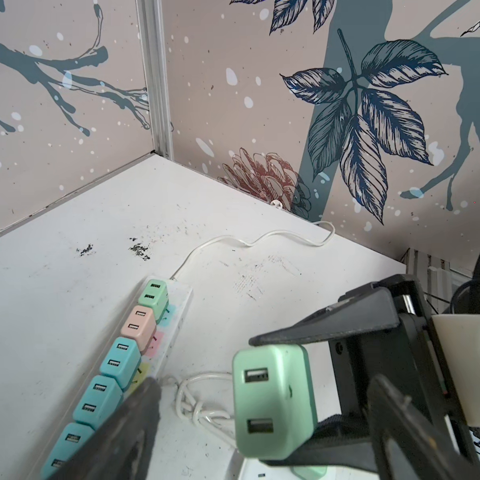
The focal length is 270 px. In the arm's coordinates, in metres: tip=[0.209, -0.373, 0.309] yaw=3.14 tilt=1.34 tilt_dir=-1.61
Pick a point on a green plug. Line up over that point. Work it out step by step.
Green plug: pixel (273, 399)
Where the gripper would land: (250, 423)
Offset right in the image: about 0.009 m
Offset up in the image: about 0.007 m
Image right, in the arm's axes = (cos(yaw), sin(yaw)) = (cos(3.14), sin(3.14)) = (-1.000, 0.002)
Image up, in the arm's axes = (-sin(yaw), cos(yaw)) = (-0.002, -1.000)
Move = offset right * image right + offset up * image up = 0.009 * (-1.000, 0.002) + 0.007 * (-0.002, -1.000) = (-0.009, -0.007) m
New position = tip + move = (0.209, -0.373) + (-0.009, -0.007) = (0.200, -0.380) m
Length of the move = sqrt((-0.009)^2 + (-0.007)^2) = 0.011 m
Lined up before the move (within 0.02 m)? 0.011 < 0.02, so yes
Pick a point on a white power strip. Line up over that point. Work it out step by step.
White power strip: pixel (181, 317)
Where the gripper would land: (250, 423)
Offset right in the image: about -0.082 m
Offset up in the image: about 0.199 m
Image right, in the arm's axes = (cos(yaw), sin(yaw)) = (cos(3.14), sin(3.14)) = (-1.000, 0.002)
Image up, in the arm's axes = (-sin(yaw), cos(yaw)) = (-0.002, -1.000)
Move = offset right * image right + offset up * image up = -0.082 * (-1.000, 0.002) + 0.199 * (-0.002, -1.000) = (0.082, -0.199) m
New position = tip + move = (0.209, -0.373) + (0.082, -0.199) = (0.291, -0.572) m
Length of the move = sqrt(0.082^2 + (-0.199)^2) = 0.215 m
Lined up before the move (within 0.02 m)? 0.215 >= 0.02, so no
